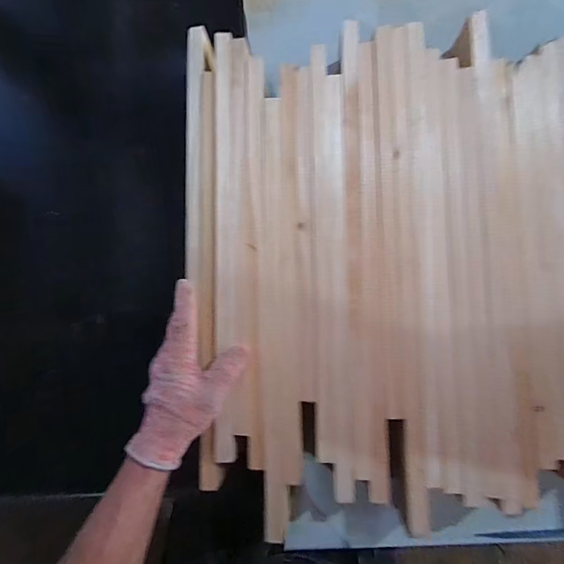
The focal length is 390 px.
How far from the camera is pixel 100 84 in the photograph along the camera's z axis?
1.993 ft

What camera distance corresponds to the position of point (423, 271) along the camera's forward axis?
0.433 metres

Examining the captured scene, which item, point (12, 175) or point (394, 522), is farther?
point (12, 175)

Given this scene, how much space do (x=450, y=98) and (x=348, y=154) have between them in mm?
135

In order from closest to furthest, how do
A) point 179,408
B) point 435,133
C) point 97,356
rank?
point 179,408 → point 435,133 → point 97,356

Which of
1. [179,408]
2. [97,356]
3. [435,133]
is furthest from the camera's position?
[97,356]

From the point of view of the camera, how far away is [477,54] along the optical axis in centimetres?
45.2

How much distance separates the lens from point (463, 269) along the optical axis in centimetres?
42.9

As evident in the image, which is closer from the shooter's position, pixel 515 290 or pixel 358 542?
pixel 515 290

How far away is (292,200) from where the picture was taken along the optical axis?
1.485 feet

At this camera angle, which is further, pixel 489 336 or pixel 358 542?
pixel 358 542

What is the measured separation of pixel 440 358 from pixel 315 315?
14.2 cm

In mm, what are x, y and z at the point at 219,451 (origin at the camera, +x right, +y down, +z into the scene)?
(-68, 186, 428)

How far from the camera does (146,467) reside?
38.9 cm

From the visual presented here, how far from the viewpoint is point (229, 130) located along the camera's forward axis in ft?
1.539

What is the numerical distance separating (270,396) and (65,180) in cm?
42.8

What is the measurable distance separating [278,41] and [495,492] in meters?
0.614

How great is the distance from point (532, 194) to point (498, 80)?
14.1 cm

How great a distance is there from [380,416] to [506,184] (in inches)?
11.47

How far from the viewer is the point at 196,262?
460 mm

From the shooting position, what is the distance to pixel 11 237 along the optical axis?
559 millimetres

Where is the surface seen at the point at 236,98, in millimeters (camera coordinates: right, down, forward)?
(-56, -222, 472)

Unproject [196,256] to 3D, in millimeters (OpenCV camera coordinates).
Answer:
(-101, -30, 461)
